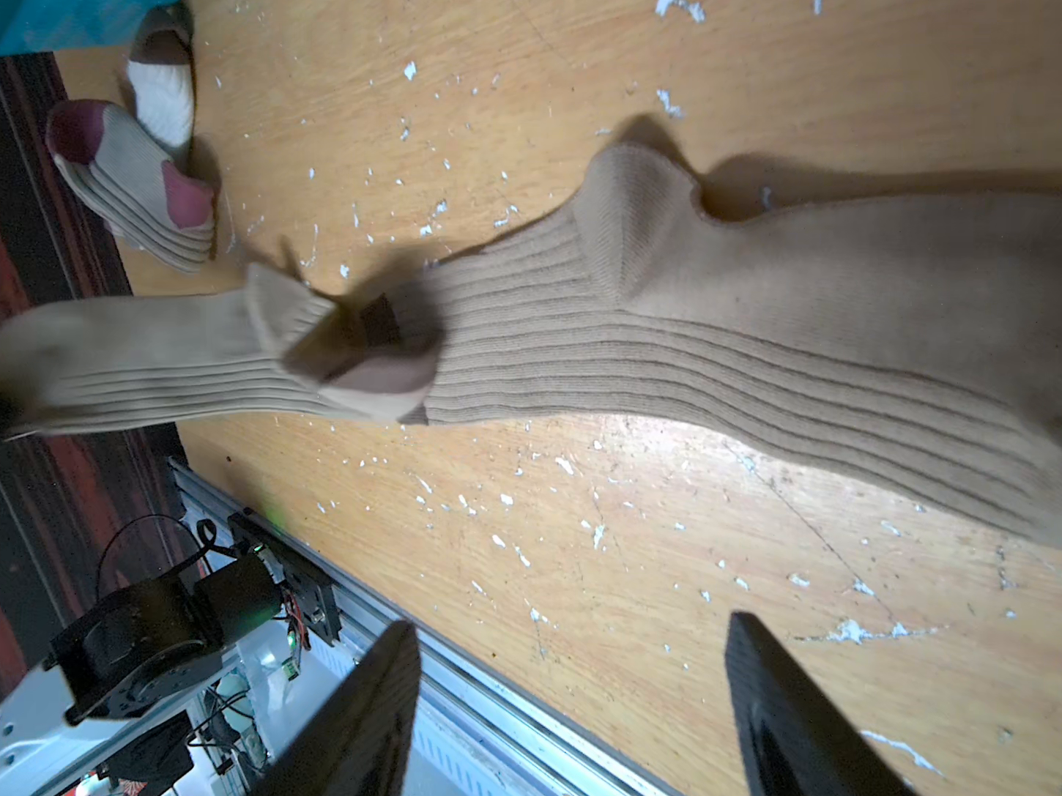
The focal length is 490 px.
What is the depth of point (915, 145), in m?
0.117
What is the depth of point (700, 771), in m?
0.218
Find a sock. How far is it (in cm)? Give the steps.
Pixel: (119, 170)
Endpoints: (52, 110), (209, 253)
Size in pixels = √((209 - 52)² + (253 - 110)²) = 212 px
Real size ≈ 15.6 cm
Depth = focal length × real size / size in pixels = 490 × 15.6 / 212 = 36.1 cm
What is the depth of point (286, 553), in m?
0.449
